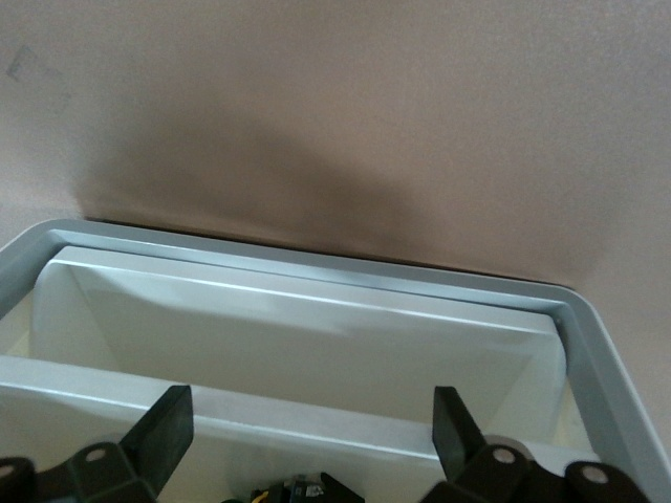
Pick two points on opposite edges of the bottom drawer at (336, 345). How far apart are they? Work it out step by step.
Physical size ≈ 25.3 cm
Edges: (33, 298), (563, 381)
Size in pixels = √((563 - 33)² + (381 - 298)²) = 536 px
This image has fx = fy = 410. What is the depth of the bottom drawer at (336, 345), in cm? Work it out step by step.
Depth = focal length × physical size / size in pixels = 410 × 25.3 / 536 = 19.4 cm
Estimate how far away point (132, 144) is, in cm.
18.5
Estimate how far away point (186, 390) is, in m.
0.144
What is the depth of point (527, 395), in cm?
20.4
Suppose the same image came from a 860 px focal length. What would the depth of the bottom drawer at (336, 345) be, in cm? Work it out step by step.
Depth = focal length × physical size / size in pixels = 860 × 25.3 / 536 = 40.6 cm
